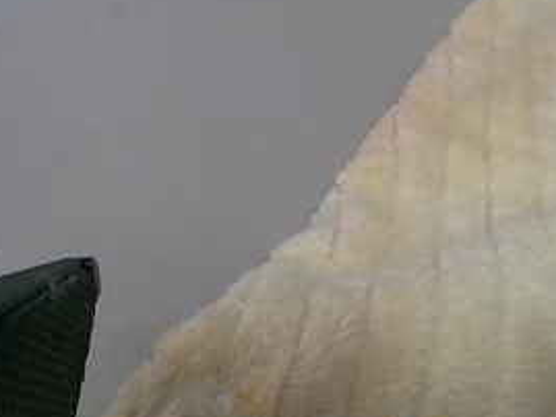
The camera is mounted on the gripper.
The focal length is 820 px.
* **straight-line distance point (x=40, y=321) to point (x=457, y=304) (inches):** 4
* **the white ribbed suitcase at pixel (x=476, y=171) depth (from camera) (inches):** No white ribbed suitcase visible
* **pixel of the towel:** (x=550, y=339)
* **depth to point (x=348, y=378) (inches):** 6
